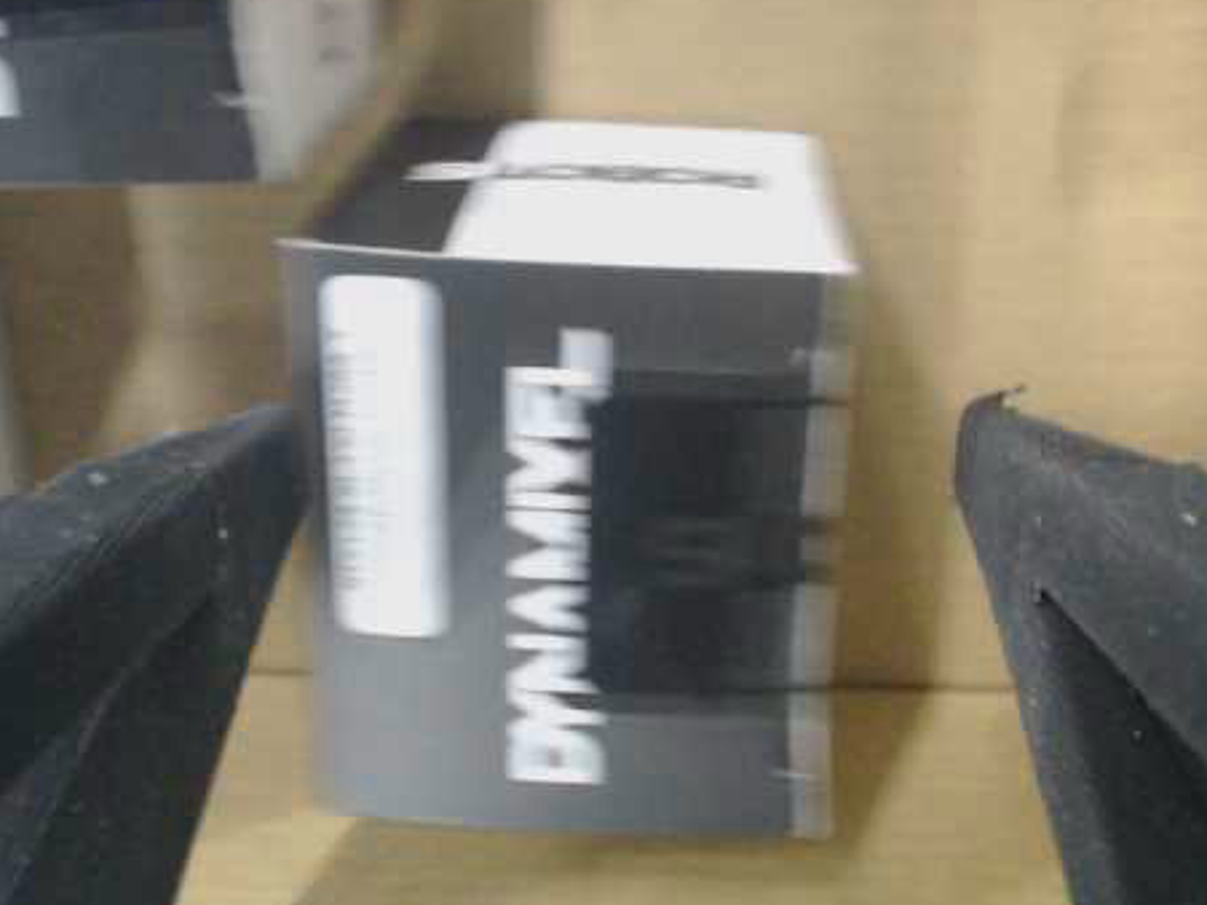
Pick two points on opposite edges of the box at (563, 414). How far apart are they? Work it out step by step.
Actual span ≈ 7.6 cm
Endpoints: (552, 831), (572, 125)
Span in the image = sqrt((572 - 552)^2 + (831 - 125)^2) = 706 px
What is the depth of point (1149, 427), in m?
0.20
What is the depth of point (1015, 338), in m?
0.20
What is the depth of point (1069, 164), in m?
0.19
